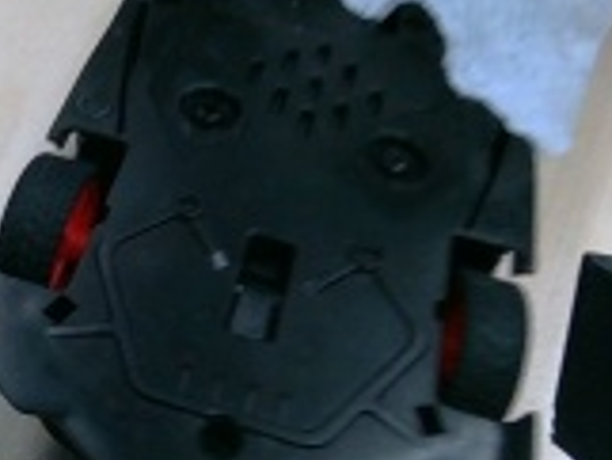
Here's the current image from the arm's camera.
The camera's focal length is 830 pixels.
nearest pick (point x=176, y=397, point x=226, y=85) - point x=176, y=397
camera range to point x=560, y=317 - 5.9 in
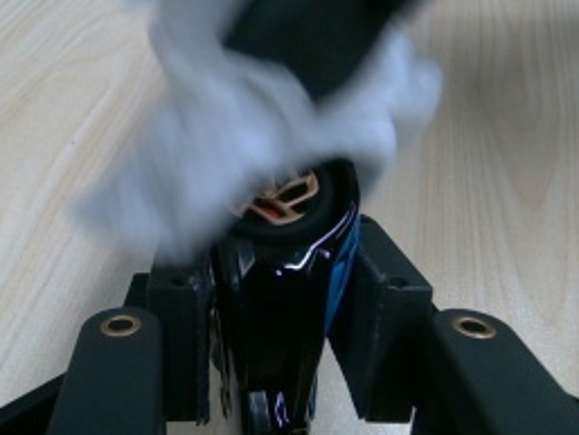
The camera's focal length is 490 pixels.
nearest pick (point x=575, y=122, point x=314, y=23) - point x=314, y=23
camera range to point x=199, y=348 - 2.8 in
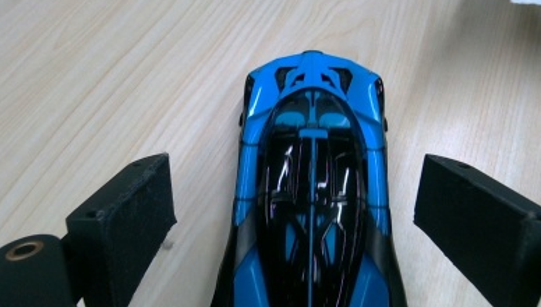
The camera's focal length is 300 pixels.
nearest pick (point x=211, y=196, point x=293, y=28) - point x=211, y=196
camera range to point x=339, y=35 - 7.4 in
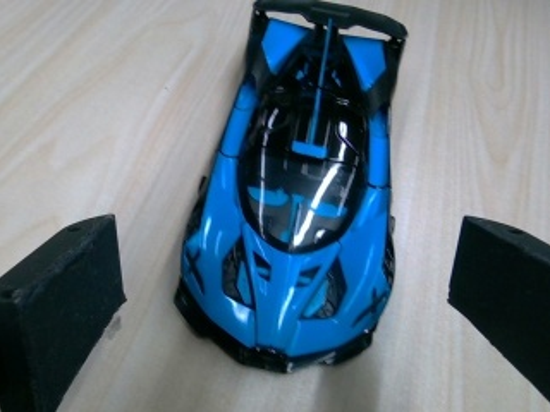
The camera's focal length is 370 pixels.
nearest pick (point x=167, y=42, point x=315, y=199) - point x=315, y=199
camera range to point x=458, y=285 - 3.7 in
